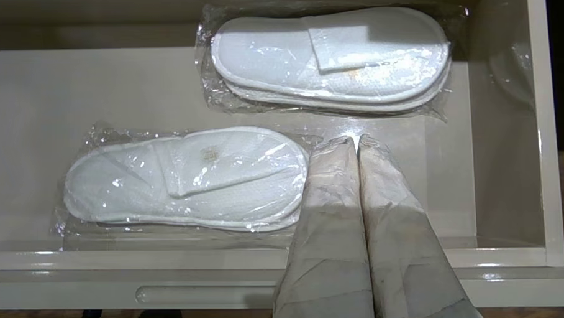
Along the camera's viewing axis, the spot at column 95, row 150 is 46.5 cm out.
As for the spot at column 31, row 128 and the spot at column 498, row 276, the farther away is the spot at column 31, row 128.
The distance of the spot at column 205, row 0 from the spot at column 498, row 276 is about 39.4 cm.
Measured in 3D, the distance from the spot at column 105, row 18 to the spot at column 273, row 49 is 21.6 cm.
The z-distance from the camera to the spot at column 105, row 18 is 50.5 cm.
